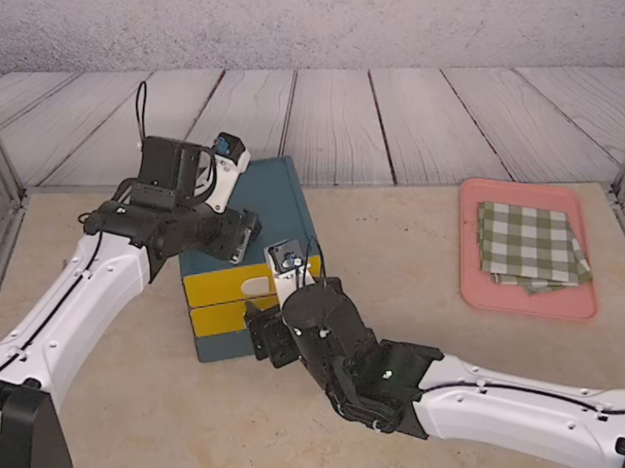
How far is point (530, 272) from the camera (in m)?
1.083
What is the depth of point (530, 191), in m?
1.235
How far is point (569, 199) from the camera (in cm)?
121.7
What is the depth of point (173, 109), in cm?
113.9
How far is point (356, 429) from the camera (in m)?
0.924
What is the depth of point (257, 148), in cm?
120.4
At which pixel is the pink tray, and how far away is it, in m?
(578, 301), 1.064 m
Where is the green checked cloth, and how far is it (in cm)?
(527, 247), 112.7 cm
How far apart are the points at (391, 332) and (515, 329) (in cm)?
19.9
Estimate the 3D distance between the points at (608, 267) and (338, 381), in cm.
71.1
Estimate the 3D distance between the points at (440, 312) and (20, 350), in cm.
72.7
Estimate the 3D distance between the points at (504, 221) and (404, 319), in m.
0.280
